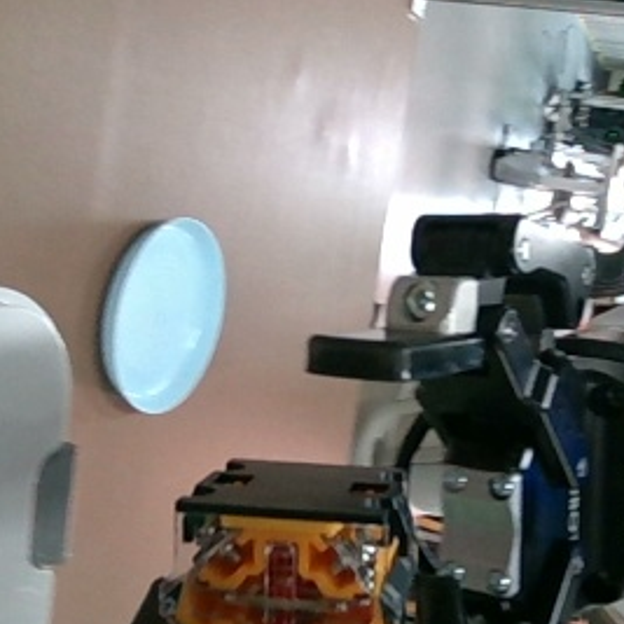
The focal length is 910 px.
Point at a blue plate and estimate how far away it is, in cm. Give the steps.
Pixel: (164, 297)
Opposite edges: (139, 410), (187, 218)
Size in the image = √((187 - 139)² + (410 - 218)²) = 198 px
Physical size ≈ 18.5 cm
Depth = focal length · physical size / size in the image = 910 · 18.5 / 198 = 85.0 cm
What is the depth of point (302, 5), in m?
1.03
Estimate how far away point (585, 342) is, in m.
0.26
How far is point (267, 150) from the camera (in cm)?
101.1
